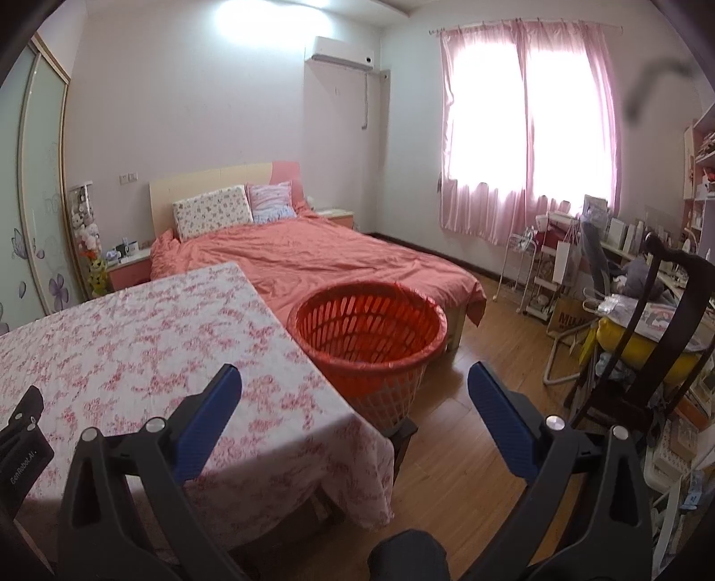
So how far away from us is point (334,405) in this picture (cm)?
29.2

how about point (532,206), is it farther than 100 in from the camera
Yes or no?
no

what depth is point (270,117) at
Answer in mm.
2239

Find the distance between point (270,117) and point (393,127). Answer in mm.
1493

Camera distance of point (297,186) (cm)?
260.3

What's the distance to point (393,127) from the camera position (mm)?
2901

